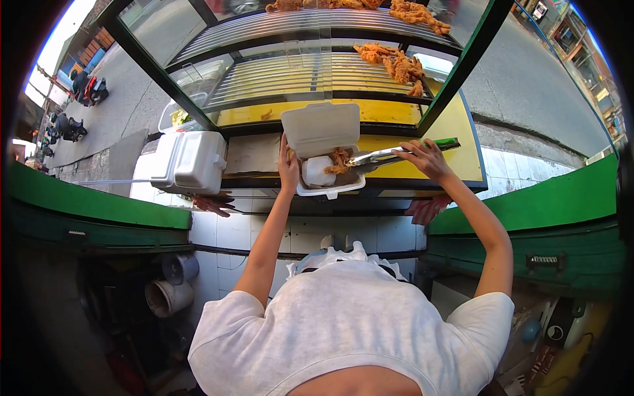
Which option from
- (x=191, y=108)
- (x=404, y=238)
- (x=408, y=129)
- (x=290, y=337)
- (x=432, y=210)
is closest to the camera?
(x=290, y=337)

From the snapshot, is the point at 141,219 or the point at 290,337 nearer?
the point at 290,337

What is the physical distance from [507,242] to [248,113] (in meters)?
0.88

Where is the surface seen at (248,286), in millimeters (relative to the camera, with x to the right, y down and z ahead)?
(-132, 164, 320)

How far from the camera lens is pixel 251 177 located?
57.3 centimetres

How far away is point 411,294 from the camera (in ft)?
0.73

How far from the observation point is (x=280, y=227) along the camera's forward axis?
464mm

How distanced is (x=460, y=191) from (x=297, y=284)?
38.6 centimetres

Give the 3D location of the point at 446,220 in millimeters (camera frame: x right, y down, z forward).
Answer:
(830, 176, 1171)

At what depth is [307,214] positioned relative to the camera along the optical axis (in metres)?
1.32

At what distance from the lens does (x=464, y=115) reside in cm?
59.7

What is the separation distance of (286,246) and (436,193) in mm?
1029

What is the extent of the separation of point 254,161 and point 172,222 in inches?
42.71

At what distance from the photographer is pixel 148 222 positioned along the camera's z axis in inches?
36.29

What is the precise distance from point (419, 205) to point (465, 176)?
0.23m

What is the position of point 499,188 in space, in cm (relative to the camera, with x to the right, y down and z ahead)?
(163.5, -5.5, 134.8)

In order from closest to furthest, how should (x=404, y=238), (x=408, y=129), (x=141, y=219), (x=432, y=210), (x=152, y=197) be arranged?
(x=408, y=129)
(x=432, y=210)
(x=141, y=219)
(x=404, y=238)
(x=152, y=197)

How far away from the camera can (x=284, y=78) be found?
22.06 inches

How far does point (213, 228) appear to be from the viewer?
141.1 cm

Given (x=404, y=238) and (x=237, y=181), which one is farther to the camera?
(x=404, y=238)

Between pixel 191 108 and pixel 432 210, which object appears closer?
pixel 191 108

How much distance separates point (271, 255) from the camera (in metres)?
0.43

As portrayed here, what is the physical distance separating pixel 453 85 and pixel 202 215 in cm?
172.0
